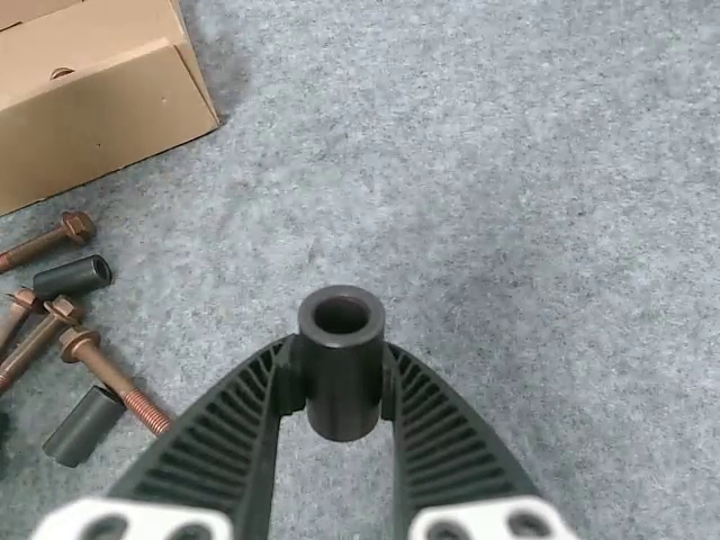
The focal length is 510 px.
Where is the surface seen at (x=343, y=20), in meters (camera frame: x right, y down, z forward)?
(-0.020, -0.178, 0.363)

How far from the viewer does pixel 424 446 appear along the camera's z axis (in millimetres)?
93

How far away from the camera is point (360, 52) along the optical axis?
0.35 meters

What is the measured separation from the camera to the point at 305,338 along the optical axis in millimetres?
112

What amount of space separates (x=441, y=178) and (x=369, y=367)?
199 mm

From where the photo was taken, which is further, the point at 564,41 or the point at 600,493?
the point at 564,41

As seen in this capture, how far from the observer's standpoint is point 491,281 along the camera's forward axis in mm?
264

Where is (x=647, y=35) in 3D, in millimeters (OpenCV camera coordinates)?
(179, -153, 330)

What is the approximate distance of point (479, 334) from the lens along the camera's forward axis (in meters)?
0.25

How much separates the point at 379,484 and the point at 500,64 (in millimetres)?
264

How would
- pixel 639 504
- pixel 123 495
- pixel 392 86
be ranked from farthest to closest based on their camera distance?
pixel 392 86 > pixel 639 504 > pixel 123 495

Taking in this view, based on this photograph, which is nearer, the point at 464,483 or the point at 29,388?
the point at 464,483

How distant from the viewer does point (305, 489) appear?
22.9cm

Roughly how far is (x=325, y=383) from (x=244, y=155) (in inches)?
9.19

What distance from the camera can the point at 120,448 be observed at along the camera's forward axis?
245 mm

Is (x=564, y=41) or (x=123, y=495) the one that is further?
(x=564, y=41)

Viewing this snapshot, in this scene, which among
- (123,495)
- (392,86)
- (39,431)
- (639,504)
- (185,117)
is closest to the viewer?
(123,495)

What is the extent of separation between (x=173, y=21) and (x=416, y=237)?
25.7 centimetres

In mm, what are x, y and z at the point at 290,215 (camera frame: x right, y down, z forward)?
(-47, -32, 294)

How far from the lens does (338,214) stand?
0.29m

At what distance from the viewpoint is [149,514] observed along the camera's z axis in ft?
0.24

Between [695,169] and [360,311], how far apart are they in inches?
9.94

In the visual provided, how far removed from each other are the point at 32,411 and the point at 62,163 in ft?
0.45
